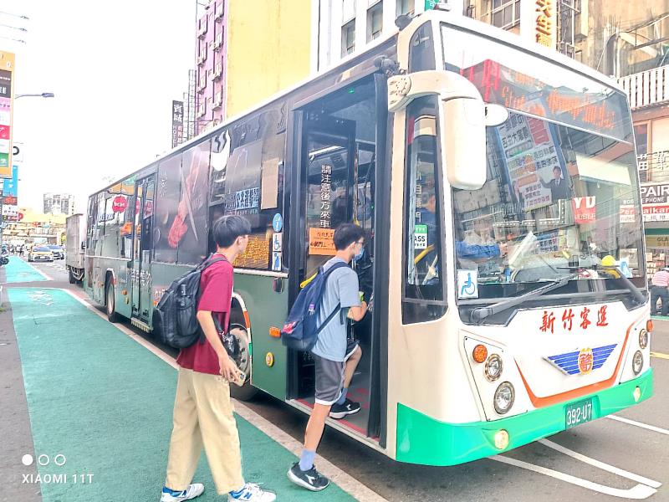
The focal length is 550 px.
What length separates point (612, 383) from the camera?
3885 mm

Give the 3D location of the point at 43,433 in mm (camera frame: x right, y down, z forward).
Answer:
(-2478, 1554, 4641)

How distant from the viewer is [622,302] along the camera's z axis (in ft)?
13.1

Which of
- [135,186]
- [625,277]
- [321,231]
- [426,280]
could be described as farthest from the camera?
[135,186]

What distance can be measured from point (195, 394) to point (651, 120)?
19108 millimetres

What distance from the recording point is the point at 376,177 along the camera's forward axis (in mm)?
3672

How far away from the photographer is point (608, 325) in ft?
12.6

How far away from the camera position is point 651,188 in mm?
16734

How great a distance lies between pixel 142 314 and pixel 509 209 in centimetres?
699

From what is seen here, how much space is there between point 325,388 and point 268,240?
1.81m

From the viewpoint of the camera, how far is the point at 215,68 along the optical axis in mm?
39656

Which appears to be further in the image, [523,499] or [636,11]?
[636,11]

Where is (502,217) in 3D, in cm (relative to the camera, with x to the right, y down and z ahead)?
(104, -20, 338)

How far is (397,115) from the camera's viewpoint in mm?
3467

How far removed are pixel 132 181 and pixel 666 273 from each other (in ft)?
42.6

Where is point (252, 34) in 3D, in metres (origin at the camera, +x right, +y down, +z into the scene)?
(-5.65, -14.97, 37.78)

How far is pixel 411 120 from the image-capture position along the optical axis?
3365mm

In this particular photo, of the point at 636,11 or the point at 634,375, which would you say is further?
the point at 636,11

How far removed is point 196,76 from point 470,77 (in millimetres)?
43813

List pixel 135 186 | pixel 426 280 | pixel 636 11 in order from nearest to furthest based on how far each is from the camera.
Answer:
pixel 426 280 → pixel 135 186 → pixel 636 11

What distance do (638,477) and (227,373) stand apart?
2984mm

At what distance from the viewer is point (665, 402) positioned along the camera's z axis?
18.9 feet

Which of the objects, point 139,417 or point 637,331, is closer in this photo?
point 637,331
